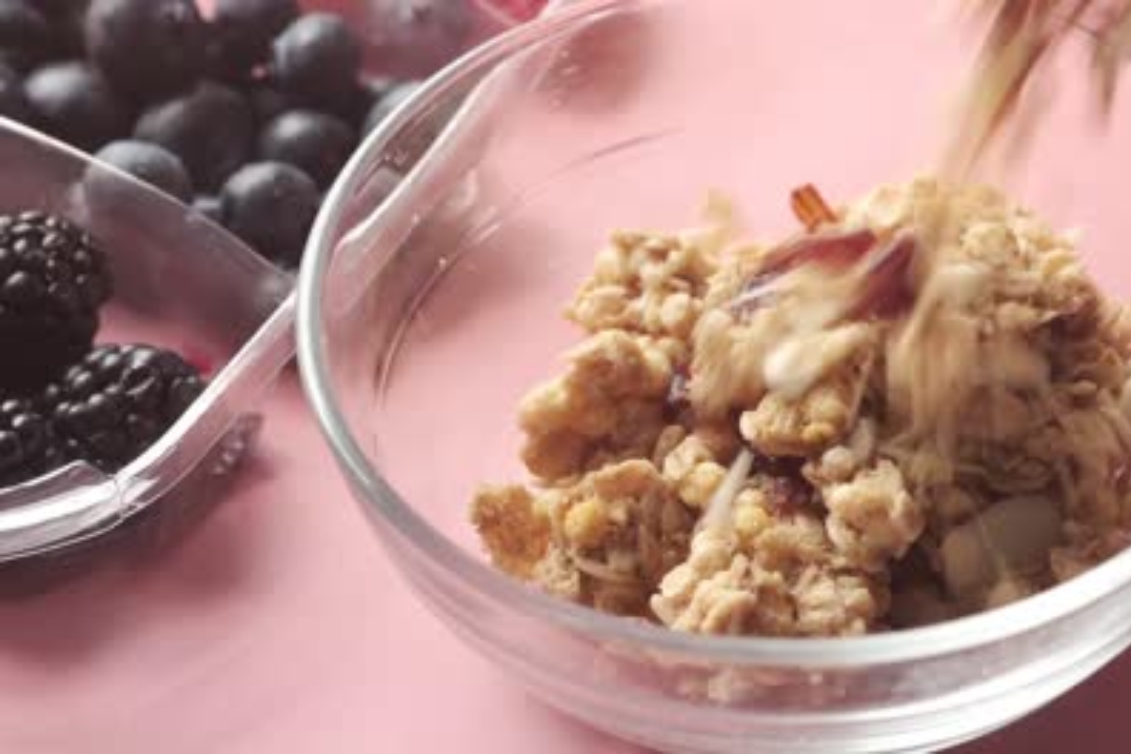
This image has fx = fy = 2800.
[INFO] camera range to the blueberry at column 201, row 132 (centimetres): 42.6
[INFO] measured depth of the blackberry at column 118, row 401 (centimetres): 37.4
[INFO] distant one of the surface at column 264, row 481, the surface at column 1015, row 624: surface at column 264, row 481
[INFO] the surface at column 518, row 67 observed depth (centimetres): 37.9
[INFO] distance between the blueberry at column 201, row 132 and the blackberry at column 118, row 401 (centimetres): 6.6
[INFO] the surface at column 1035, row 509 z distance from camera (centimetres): 32.9
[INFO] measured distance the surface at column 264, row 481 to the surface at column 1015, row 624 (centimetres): 12.4
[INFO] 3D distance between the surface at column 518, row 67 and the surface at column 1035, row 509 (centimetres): 10.0
